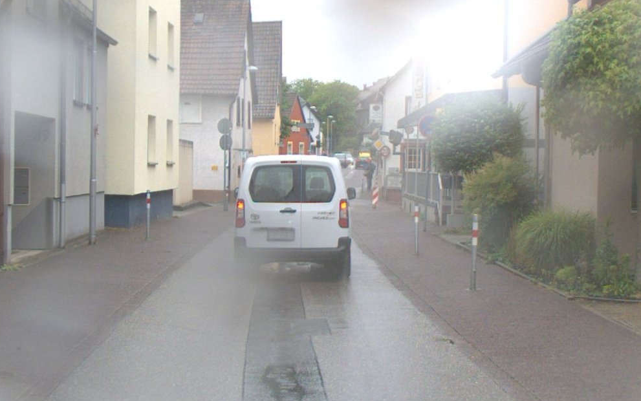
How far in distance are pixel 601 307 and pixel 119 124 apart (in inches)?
657

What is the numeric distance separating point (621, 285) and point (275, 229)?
4.83 metres

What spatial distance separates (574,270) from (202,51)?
39.2 metres

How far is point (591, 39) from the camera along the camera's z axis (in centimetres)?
1358

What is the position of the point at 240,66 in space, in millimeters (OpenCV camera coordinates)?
(-3941, -6296, 51633)

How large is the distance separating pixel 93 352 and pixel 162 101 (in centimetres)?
2130

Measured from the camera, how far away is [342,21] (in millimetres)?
47573

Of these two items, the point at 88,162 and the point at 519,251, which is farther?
the point at 88,162

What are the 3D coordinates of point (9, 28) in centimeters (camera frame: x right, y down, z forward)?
(-488, -256, 1627)

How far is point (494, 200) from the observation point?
19065 millimetres

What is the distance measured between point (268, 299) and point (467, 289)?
289 centimetres

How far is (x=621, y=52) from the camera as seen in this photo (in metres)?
13.4

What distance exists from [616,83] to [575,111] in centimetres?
79

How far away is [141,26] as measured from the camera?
87.5 feet

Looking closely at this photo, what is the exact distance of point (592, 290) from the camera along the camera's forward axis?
45.0 ft

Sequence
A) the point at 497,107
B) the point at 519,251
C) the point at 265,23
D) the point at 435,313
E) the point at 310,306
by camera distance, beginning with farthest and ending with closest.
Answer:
the point at 265,23
the point at 497,107
the point at 519,251
the point at 310,306
the point at 435,313

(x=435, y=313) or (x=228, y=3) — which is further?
(x=228, y=3)

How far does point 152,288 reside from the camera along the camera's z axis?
13982 millimetres

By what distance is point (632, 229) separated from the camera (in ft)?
53.0

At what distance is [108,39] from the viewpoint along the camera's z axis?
24.0 meters

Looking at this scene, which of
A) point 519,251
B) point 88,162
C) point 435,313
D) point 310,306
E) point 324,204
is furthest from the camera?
point 88,162

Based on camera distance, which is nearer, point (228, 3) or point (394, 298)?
point (394, 298)

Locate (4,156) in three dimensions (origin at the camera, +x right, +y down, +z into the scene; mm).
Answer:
(-4798, -637, 15829)
